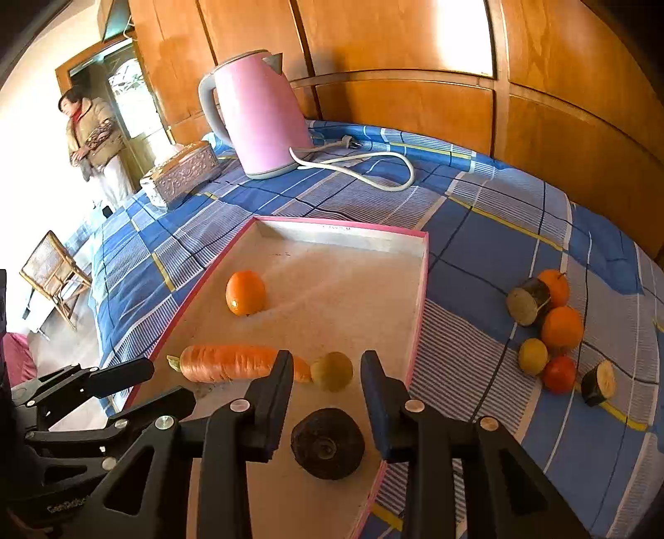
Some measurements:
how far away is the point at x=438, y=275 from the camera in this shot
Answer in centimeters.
roughly 22.0 cm
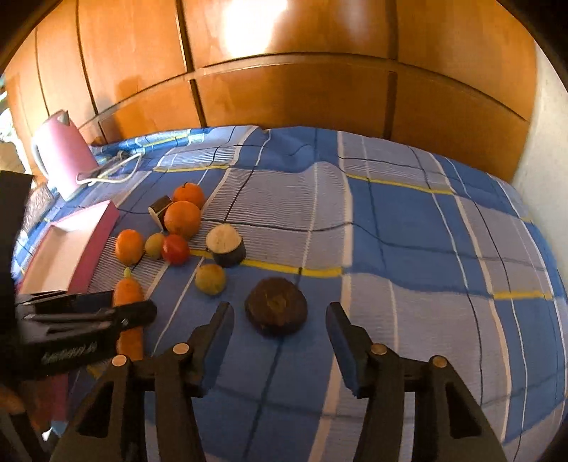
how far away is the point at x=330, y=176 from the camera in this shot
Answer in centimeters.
roughly 24.5 cm
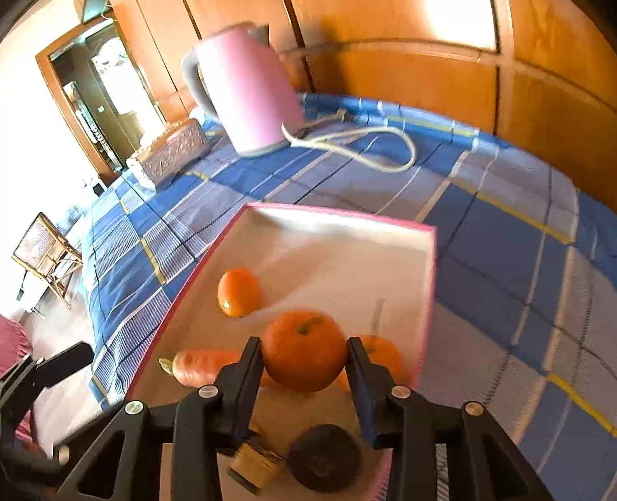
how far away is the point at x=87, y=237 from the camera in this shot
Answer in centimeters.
roughly 47.3 cm
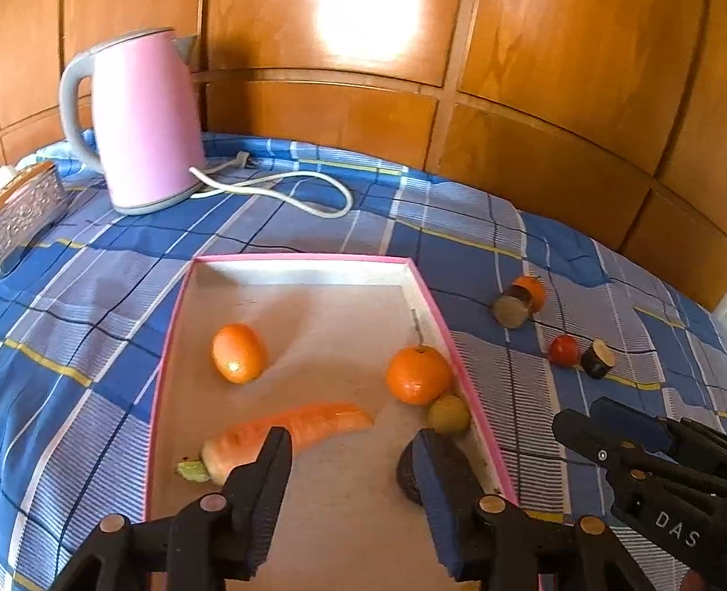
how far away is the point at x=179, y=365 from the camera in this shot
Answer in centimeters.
roughly 20.3 cm
